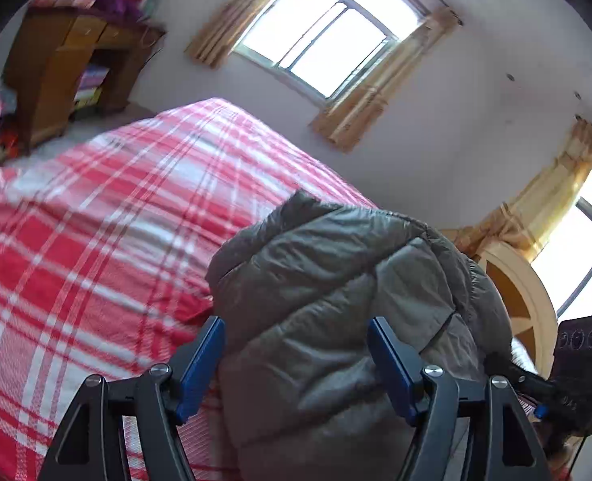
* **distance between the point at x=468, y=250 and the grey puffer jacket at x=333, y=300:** 1.92 m
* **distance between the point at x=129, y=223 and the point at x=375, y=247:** 0.23 m
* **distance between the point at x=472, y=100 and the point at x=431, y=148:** 0.76 m
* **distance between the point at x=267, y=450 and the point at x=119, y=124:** 2.03 m
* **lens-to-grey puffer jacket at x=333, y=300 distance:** 0.13 m
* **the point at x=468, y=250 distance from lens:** 1.56 m
